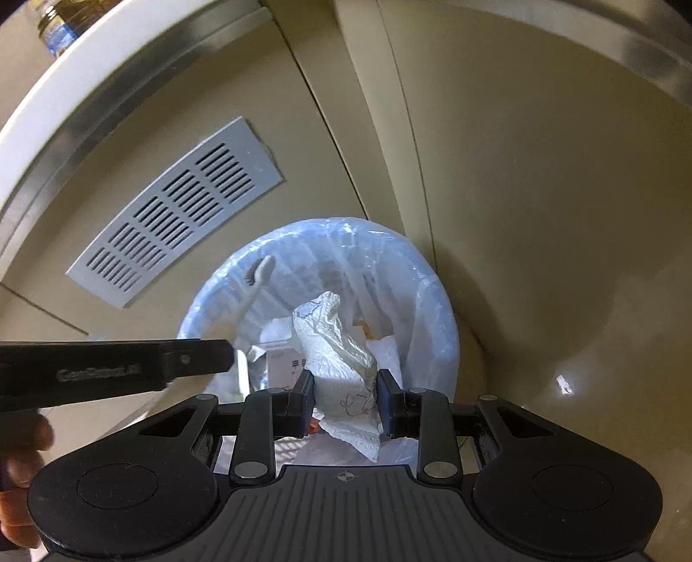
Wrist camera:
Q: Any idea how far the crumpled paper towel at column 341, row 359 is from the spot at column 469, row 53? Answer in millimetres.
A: Close to 150 millimetres.
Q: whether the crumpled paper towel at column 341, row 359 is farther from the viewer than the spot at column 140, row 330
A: no
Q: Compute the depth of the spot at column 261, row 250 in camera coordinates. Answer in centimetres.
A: Estimated at 29.6 centimetres.
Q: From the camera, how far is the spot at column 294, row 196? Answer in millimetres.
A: I'd say 312 millimetres.
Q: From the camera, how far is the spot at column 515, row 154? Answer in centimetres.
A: Around 12.8 centimetres.
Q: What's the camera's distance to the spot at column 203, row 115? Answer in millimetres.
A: I'd estimate 205 millimetres.
